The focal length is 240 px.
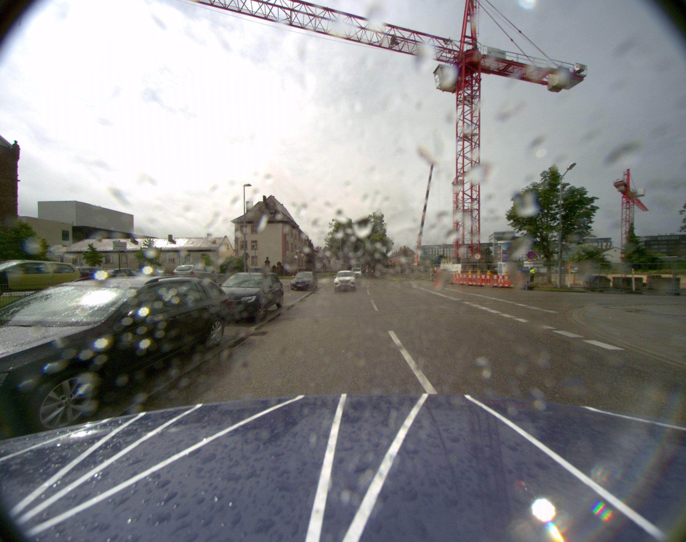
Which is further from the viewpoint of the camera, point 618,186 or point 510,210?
point 618,186

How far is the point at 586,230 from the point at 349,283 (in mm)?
18407

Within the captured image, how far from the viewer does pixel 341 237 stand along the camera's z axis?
1825 inches

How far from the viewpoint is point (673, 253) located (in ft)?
132

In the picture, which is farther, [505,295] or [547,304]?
[505,295]

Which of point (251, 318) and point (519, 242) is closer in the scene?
point (251, 318)

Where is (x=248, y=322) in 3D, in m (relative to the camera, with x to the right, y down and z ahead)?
(-2.86, 1.45, 7.18)

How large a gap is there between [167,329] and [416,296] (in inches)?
471

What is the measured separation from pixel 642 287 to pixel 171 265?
69.6m

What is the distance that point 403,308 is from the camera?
9.85 metres

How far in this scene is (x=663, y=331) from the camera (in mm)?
5947

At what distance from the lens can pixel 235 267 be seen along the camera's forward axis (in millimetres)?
22390

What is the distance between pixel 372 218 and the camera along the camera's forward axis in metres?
64.9

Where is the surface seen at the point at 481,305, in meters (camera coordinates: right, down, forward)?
(5.59, 1.31, 9.85)

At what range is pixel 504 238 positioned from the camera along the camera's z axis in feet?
65.4

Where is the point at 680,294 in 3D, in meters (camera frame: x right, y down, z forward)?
(21.86, 1.37, 15.69)

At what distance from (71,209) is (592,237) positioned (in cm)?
11088

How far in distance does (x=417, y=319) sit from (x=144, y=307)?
698 centimetres

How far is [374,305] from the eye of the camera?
10.7 metres

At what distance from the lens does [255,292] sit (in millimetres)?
7889

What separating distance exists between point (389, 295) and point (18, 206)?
50740 mm

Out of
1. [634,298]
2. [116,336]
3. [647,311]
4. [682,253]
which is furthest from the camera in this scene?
[682,253]

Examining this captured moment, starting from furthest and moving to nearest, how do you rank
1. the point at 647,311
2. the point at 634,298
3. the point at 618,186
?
the point at 618,186 → the point at 634,298 → the point at 647,311
